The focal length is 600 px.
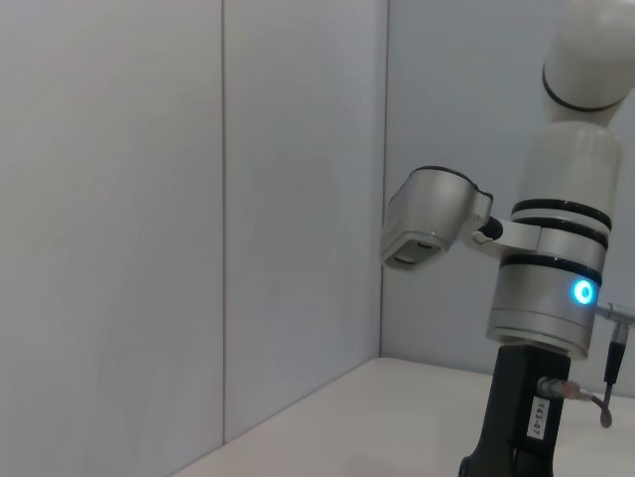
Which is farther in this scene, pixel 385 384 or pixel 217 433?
pixel 385 384

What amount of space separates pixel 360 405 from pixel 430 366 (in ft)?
0.687

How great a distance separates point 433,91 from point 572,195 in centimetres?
50.9

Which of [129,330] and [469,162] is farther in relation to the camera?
[469,162]

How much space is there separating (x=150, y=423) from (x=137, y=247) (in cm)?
15.1

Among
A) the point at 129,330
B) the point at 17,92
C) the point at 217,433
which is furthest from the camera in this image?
the point at 217,433

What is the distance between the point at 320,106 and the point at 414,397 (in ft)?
1.260

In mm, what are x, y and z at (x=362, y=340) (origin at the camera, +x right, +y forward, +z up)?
(77, 896, -147)

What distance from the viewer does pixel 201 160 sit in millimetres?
548

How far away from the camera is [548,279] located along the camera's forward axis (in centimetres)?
39.6

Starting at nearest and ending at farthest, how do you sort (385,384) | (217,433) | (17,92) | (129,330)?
(17,92) < (129,330) < (217,433) < (385,384)

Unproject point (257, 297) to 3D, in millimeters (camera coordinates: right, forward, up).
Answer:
(-57, 646, -60)

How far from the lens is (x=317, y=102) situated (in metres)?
0.736

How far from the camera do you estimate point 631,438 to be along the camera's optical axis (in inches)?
26.17

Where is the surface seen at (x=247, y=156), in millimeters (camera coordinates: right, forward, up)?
(-64, 613, 86)

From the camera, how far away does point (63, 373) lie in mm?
432

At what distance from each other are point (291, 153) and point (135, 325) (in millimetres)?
284

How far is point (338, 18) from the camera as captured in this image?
2.531ft

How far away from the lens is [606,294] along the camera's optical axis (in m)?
0.804

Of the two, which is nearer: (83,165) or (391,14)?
(83,165)

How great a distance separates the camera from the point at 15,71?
0.380m

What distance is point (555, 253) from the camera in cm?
40.0

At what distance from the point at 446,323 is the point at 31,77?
26.73 inches
